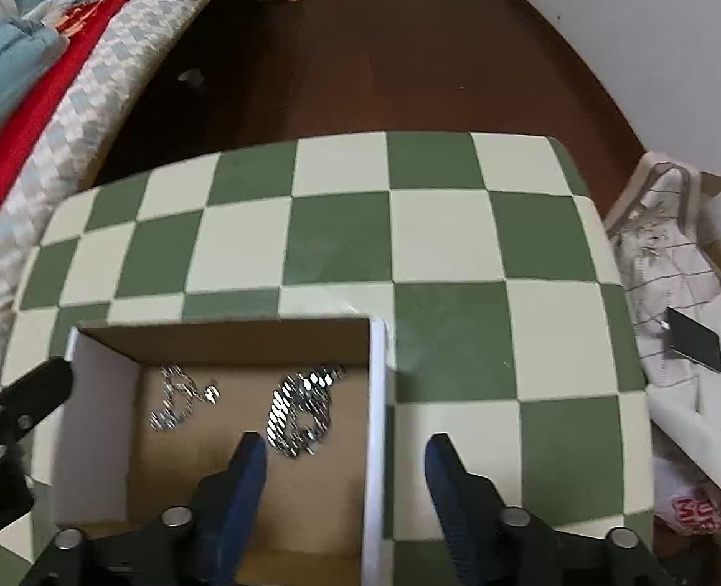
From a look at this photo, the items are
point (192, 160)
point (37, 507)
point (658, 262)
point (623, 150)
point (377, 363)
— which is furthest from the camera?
point (623, 150)

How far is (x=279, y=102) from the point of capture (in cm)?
101.1

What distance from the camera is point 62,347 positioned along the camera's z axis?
0.245 metres

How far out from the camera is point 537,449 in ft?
0.616

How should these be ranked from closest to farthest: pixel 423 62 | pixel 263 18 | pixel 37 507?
pixel 37 507 → pixel 423 62 → pixel 263 18

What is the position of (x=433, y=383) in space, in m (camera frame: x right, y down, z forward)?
(0.042, 0.050, 0.210)

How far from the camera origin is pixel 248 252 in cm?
26.1

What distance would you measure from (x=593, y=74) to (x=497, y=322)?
3.909ft

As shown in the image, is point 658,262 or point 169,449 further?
point 658,262

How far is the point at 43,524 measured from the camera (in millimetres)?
180

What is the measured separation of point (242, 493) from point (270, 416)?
135mm

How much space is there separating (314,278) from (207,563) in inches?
7.93

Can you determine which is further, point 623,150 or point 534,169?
point 623,150

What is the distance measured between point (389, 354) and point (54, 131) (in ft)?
1.868

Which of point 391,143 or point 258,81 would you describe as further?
point 258,81

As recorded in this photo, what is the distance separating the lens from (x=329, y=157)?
0.966 ft

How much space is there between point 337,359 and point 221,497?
0.447 ft

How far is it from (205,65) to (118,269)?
1.322m

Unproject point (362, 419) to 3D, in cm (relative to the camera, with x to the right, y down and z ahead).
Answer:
(0.1, 6.9, 20.4)

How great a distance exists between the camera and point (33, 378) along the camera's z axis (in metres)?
0.100

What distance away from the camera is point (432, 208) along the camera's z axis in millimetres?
264

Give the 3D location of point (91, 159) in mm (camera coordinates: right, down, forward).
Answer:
(-381, -210, 433)

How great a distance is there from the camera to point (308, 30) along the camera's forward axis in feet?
4.053
